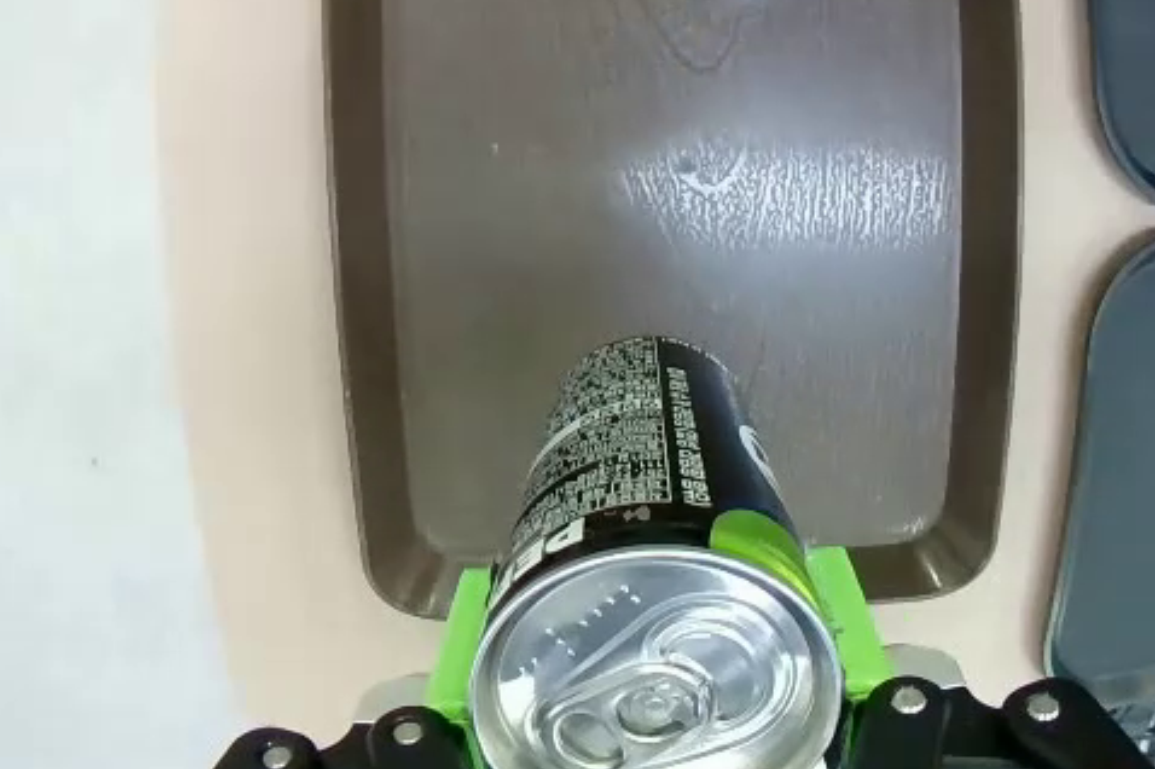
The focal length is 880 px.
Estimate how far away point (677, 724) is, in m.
0.112
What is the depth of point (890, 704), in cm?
10.5
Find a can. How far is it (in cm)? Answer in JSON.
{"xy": [658, 680], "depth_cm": 11.1}
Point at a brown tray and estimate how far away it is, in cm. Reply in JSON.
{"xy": [605, 131], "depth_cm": 35.6}
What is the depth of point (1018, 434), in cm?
39.2
